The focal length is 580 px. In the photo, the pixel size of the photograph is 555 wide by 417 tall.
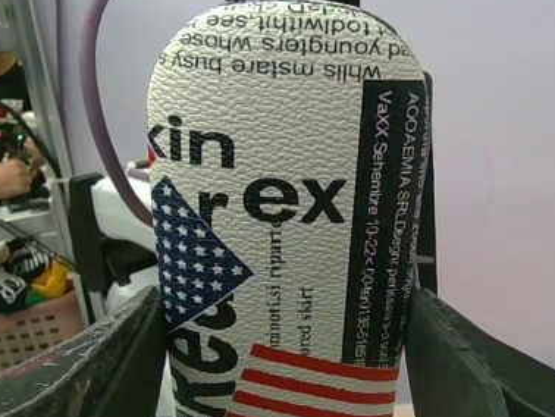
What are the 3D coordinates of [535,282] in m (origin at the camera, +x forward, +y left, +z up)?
(0.788, -0.363, -0.104)

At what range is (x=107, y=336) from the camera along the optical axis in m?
0.107

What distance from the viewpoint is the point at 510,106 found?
28.35 inches

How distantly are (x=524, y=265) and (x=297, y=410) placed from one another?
28.75 inches

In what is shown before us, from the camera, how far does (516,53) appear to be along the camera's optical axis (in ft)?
2.298

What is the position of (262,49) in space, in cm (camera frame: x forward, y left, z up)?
(10.8, 0.3, 3.0)

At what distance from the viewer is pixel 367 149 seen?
0.367ft

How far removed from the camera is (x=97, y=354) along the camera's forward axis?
3.89 inches

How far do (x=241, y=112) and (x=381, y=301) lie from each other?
0.051 metres

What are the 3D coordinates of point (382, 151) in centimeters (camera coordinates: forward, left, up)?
(11.2, -2.1, 1.1)

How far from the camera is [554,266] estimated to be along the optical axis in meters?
0.778

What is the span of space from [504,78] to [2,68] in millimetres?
640

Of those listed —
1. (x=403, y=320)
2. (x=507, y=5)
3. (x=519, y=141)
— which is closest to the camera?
(x=403, y=320)

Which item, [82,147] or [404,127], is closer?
[404,127]

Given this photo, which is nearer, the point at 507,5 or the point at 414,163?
the point at 414,163

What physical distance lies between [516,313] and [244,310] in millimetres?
774

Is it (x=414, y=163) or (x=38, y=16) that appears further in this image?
(x=38, y=16)

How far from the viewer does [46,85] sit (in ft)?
2.500

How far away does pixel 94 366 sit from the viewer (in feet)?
0.313

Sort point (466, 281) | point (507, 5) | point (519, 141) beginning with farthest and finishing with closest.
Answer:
point (466, 281)
point (519, 141)
point (507, 5)

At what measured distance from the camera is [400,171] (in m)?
0.114

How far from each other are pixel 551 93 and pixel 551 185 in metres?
0.122

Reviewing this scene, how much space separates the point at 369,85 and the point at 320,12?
0.016 meters
